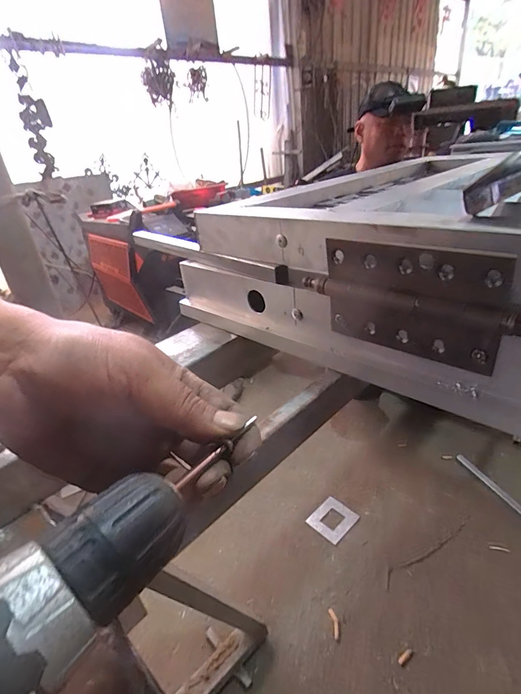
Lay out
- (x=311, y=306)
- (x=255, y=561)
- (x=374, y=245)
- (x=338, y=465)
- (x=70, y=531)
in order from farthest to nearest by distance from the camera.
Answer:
(x=338, y=465), (x=255, y=561), (x=311, y=306), (x=374, y=245), (x=70, y=531)

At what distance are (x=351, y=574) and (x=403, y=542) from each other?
176 mm

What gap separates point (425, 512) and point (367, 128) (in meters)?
1.418

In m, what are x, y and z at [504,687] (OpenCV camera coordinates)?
(0.490, 0.685, 0.758)

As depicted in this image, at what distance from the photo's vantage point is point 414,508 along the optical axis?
1.157 meters

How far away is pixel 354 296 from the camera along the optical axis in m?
0.352

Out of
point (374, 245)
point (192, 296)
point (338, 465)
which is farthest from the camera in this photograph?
point (338, 465)

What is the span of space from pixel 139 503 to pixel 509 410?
0.285 meters

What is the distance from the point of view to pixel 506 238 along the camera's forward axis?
0.256 meters

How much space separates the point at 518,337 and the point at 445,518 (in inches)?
41.23

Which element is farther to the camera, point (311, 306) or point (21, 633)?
point (311, 306)

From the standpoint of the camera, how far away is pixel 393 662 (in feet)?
2.737

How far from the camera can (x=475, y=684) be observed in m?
0.775

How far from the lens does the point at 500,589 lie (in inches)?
35.87

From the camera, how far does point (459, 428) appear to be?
1.384m

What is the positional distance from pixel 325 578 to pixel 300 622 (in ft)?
0.430

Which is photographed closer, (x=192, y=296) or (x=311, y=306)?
(x=311, y=306)

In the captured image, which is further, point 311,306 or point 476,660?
point 476,660

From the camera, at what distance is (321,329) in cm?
40.4

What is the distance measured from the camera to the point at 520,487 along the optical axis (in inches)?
49.38

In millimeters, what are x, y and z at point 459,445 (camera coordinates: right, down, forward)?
(726, 360, 1379)

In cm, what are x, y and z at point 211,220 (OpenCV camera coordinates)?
(-6.0, -15.7, 46.9)

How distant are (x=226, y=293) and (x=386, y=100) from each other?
1298 millimetres
